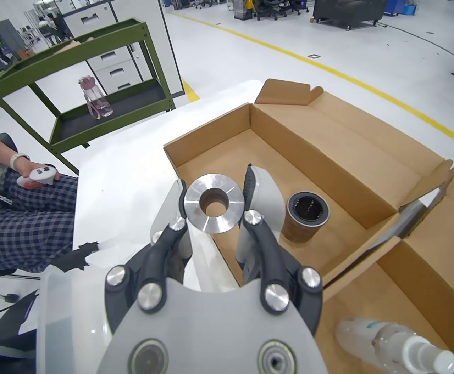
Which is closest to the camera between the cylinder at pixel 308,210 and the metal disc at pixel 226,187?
The metal disc.
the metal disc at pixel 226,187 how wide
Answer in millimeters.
Around 37 mm.
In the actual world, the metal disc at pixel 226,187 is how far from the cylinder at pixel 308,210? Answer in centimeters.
Around 18.0 cm.
